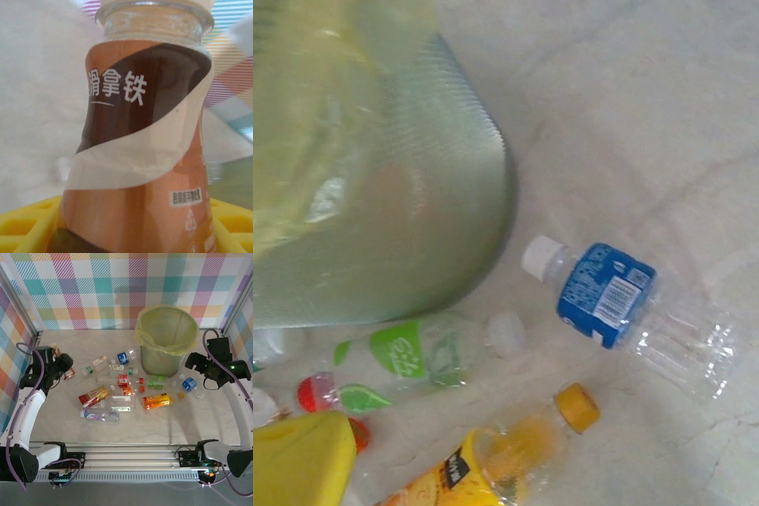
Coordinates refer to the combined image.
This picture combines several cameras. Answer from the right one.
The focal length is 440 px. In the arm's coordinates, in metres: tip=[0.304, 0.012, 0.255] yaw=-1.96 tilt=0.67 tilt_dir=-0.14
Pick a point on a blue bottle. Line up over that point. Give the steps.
Blue bottle: pixel (605, 293)
Where the gripper would land: (631, 373)
Error right in the picture: about -0.011 m
Error up in the picture: about 0.053 m
Picture right, in the arm's axes = (cos(yaw), sin(yaw)) = (cos(-1.96), sin(-1.96)) = (-0.379, -0.925)
Picture up, in the arm's axes = (-sin(yaw), cos(yaw)) = (0.925, -0.379)
Move = error right * picture right + error up * picture up = -0.011 * (-0.379, -0.925) + 0.053 * (0.925, -0.379) = (0.053, -0.010) m
Target = tip + move = (0.304, 0.012) + (0.053, -0.010) = (0.357, 0.002) m
Length of the move = sqrt(0.053^2 + (-0.010)^2) = 0.054 m
Lined up before moving (within 0.02 m)? 0.054 >= 0.02, so no
